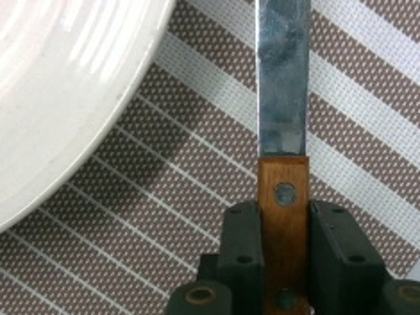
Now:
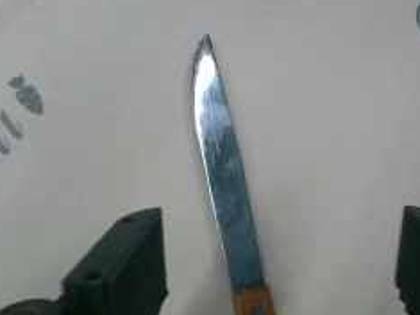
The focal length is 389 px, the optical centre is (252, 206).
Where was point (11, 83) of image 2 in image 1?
out of view
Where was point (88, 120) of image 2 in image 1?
out of view
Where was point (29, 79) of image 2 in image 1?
out of view
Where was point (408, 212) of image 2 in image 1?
on the gripper
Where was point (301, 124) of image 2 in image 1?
out of view
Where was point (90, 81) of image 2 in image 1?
out of view
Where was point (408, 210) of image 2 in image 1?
on the gripper
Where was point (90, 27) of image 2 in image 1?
out of view
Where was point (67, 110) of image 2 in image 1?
out of view
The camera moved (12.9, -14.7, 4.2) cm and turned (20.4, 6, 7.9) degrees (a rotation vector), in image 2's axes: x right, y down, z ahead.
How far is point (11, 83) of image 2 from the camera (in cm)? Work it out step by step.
Same point in image 1: out of view, so can't triangulate
Estimated depth ≈ 15.6 cm
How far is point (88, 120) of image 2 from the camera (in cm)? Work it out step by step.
Same point in image 1: out of view, so can't triangulate
Estimated depth ≈ 15.5 cm
